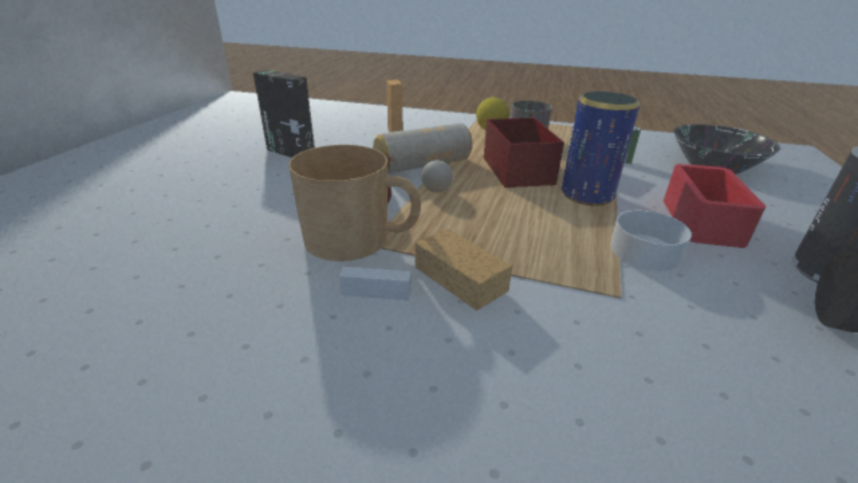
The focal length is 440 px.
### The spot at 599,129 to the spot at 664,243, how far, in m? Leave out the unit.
0.141

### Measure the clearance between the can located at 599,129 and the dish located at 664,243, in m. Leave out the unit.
0.064

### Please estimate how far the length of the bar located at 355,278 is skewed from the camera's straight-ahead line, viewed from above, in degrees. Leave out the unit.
85

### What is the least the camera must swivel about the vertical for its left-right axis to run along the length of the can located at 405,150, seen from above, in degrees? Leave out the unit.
27

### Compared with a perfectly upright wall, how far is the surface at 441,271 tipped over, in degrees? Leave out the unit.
0

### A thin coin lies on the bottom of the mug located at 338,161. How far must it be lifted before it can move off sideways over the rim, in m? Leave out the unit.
0.078

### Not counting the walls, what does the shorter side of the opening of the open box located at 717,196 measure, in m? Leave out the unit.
0.049

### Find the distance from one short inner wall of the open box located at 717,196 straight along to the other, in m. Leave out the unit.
0.095

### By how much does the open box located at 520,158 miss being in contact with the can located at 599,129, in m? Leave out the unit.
0.010

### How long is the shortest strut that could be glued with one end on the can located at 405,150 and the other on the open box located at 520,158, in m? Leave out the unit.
0.023

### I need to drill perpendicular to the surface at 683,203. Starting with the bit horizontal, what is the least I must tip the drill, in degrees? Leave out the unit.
0

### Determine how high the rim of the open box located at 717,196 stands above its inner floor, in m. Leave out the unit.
0.040

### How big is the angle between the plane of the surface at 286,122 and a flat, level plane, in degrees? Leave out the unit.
90

